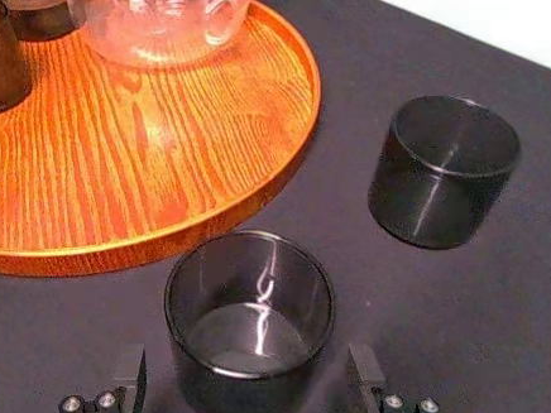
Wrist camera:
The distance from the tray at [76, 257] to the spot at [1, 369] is 6.2 cm.
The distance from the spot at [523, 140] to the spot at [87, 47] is 34.0 cm.
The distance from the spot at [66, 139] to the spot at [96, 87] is 6.2 cm.
